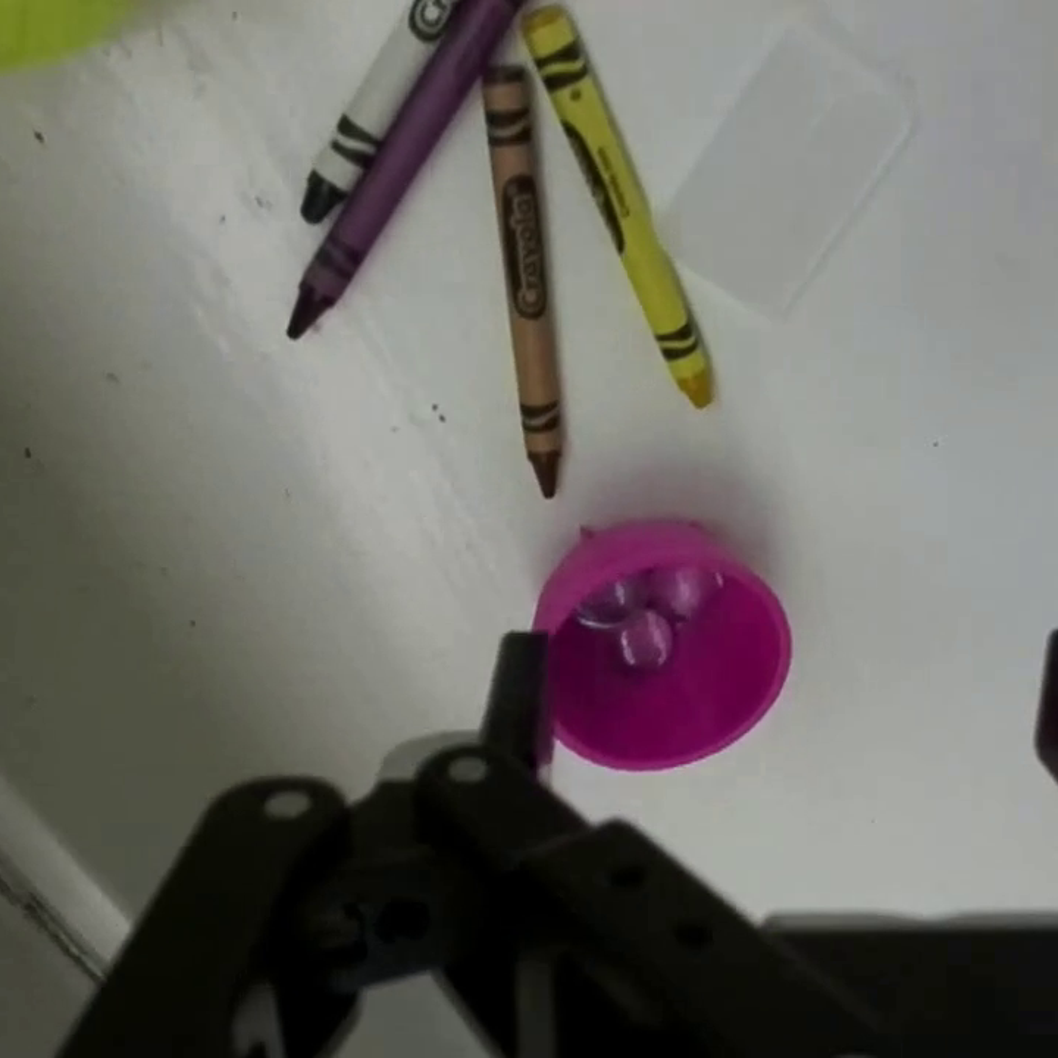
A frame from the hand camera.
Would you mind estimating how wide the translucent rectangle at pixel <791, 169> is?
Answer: about 4 centimeters
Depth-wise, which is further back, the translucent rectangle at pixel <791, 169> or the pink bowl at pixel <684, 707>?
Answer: the pink bowl
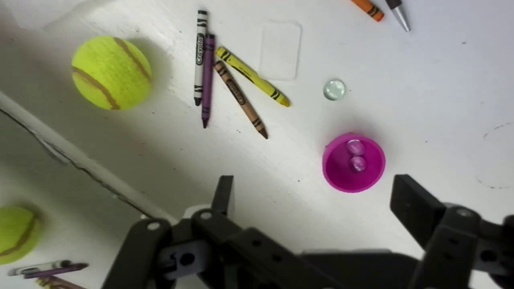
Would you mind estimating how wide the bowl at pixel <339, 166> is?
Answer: about 6 centimeters
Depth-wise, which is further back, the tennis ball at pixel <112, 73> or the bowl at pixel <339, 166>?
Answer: the bowl
